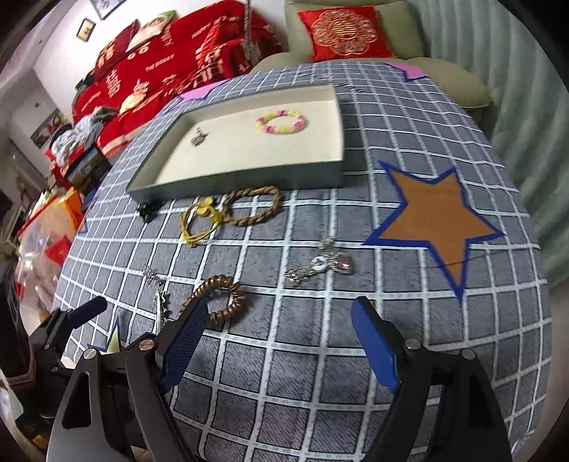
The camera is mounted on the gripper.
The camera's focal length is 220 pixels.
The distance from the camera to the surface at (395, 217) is 17.7 cm.
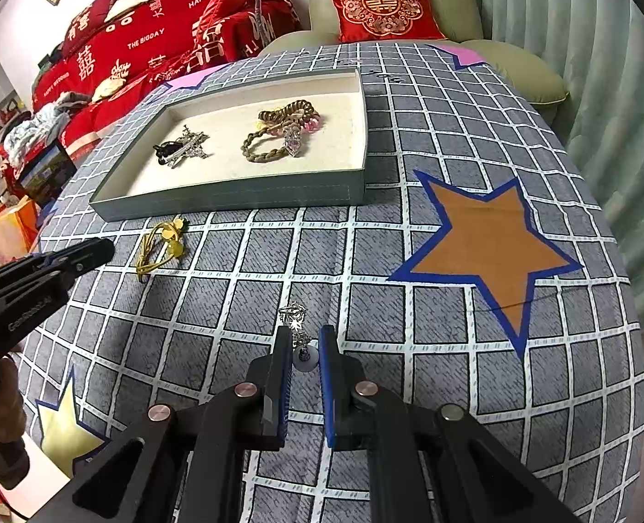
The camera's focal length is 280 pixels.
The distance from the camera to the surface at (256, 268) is 19.3 cm.
